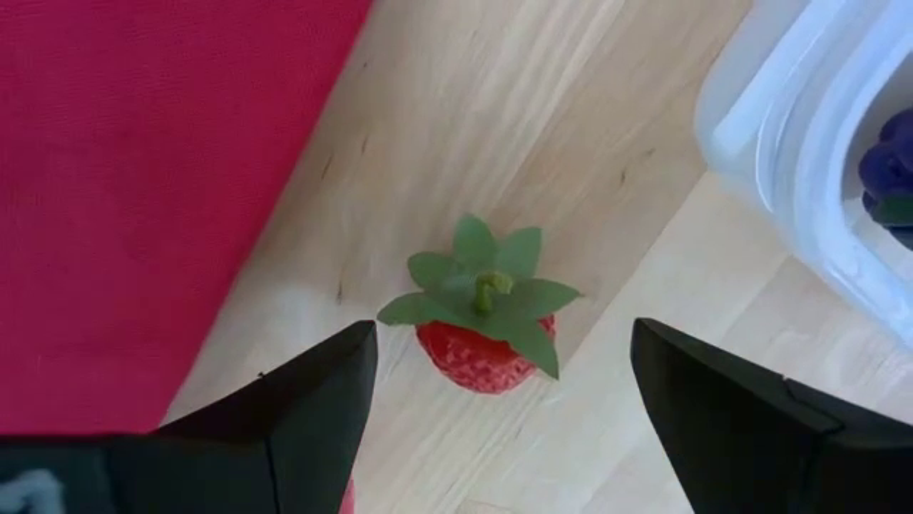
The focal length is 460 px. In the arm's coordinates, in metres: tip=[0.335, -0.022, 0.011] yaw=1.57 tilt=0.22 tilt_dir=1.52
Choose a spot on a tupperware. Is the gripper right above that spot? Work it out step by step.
Tupperware: at (820, 130)
Going straight down, the gripper lands at: (502, 337)
Offset right in the picture ~ 0.038 m
Offset up in the picture ~ 0.050 m
Picture right, in the arm's axes = (cos(yaw), sin(yaw)) = (cos(1.57), sin(1.57)) = (0.001, 1.000)
Picture up, in the arm's axes = (-sin(yaw), cos(yaw)) = (-1.000, 0.001)
Move = offset right * picture right + offset up * picture up = 0.038 * (0.001, 1.000) + 0.050 * (-1.000, 0.001) = (-0.050, 0.038) m
Target = tip + move = (0.335, -0.022) + (-0.050, 0.038) = (0.285, 0.016) m
Length of the move = sqrt((-0.050)**2 + 0.038**2) = 0.063 m
Lined up (within 0.02 m)? 0.063 >= 0.02, so no
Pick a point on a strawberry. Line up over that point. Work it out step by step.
Strawberry: at (485, 317)
Going straight down, the gripper lands at: (502, 337)
Offset right in the picture ~ -0.006 m
Offset up in the picture ~ 0.010 m
Picture right, in the arm's axes = (cos(yaw), sin(yaw)) = (cos(1.57), sin(1.57)) = (0.001, 1.000)
Picture up, in the arm's axes = (-sin(yaw), cos(yaw)) = (-1.000, 0.001)
Move = offset right * picture right + offset up * picture up = -0.006 * (0.001, 1.000) + 0.010 * (-1.000, 0.001) = (-0.010, -0.006) m
Target = tip + move = (0.335, -0.022) + (-0.010, -0.006) = (0.325, -0.028) m
Length of the move = sqrt((-0.010)**2 + (-0.006)**2) = 0.012 m
Already lined up (within 0.02 m)? 0.012 < 0.02, so yes
